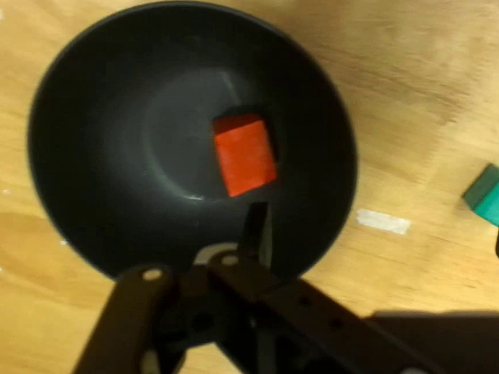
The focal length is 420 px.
Input: Let me know the depth of the orange block located at x=247, y=159.
[1] 14.1 cm
[2] 4.0 cm
[3] 26.4 cm
[4] 7.5 cm
Output: [3] 26.4 cm
Input: What's the overall length of the orange block located at x=247, y=159?
[1] 1.0 cm
[2] 4.8 cm
[3] 10.4 cm
[4] 2.2 cm
Output: [2] 4.8 cm
Input: Could you tell me whether the orange block located at x=247, y=159 would fit into a gap 7 cm wide?
[1] Yes
[2] No
Output: [1] Yes
Input: Say how far the black bowl located at x=83, y=145 is from the pale tape strip located at x=383, y=221.
[1] 94.5 cm
[2] 20.6 cm
[3] 44.1 cm
Output: [2] 20.6 cm
